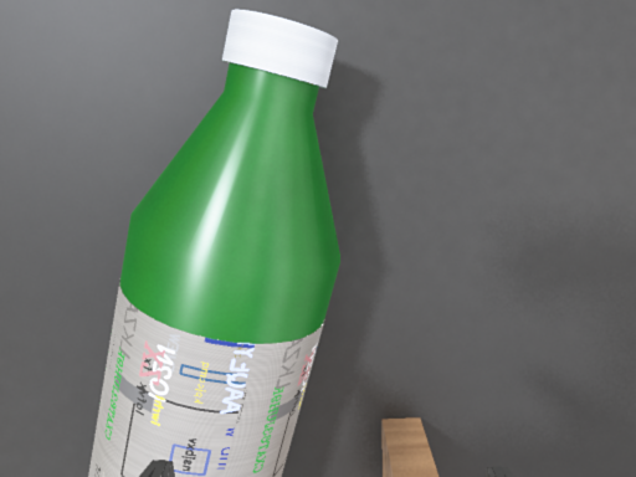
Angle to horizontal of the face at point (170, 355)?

around 13°

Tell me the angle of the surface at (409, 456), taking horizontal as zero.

around 90°

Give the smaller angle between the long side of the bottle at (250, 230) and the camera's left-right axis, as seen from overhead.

around 76°

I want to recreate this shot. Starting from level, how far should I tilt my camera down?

around 75°

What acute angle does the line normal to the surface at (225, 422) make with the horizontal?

around 72°

